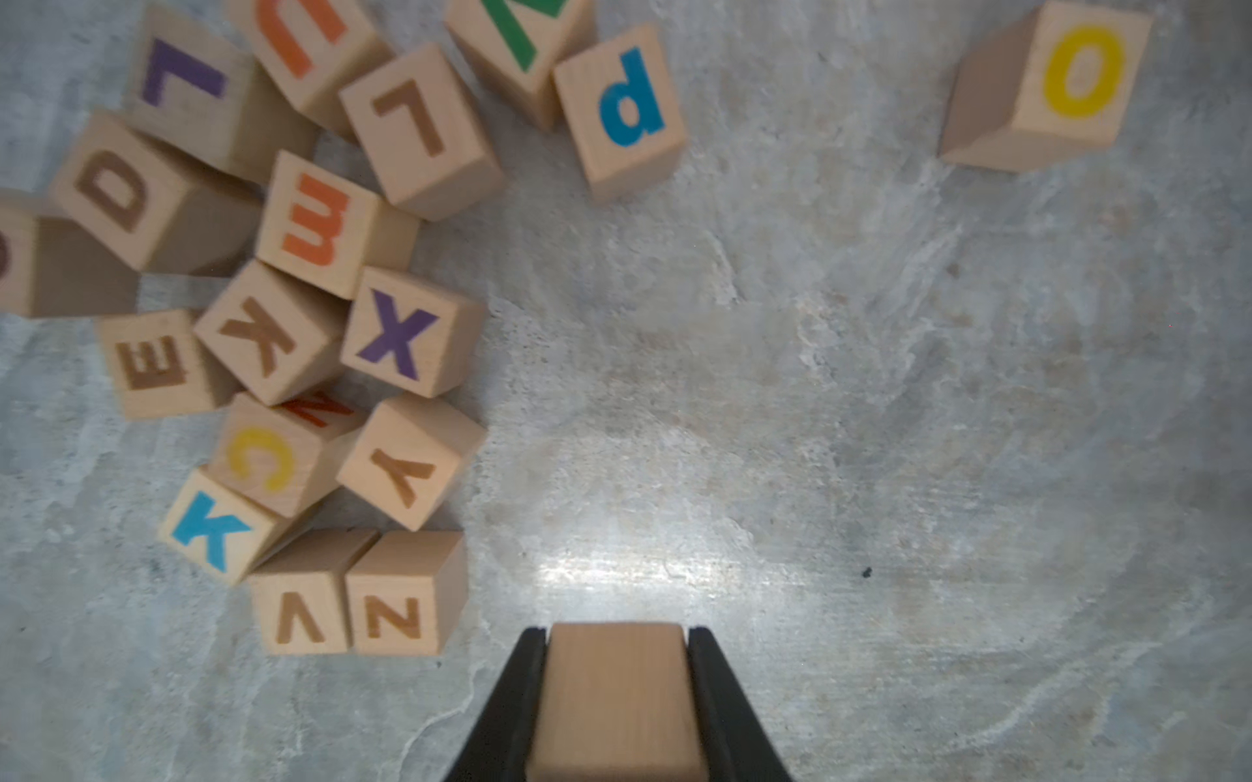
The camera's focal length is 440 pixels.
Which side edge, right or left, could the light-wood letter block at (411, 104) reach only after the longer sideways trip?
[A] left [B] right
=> [B]
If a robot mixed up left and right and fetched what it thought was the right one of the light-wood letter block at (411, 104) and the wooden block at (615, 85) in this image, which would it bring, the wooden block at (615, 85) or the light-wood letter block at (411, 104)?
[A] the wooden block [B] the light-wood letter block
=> [B]
